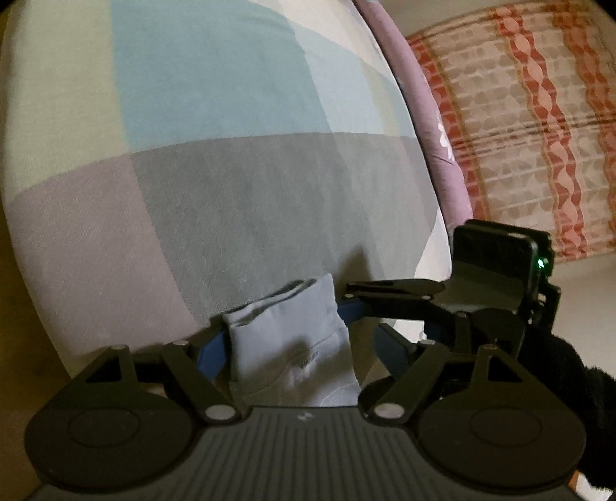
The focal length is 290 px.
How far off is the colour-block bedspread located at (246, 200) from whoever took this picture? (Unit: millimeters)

148 mm

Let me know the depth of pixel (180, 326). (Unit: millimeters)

106 mm

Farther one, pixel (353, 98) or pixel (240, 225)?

pixel (353, 98)

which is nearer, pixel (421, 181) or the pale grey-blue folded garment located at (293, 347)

the pale grey-blue folded garment located at (293, 347)

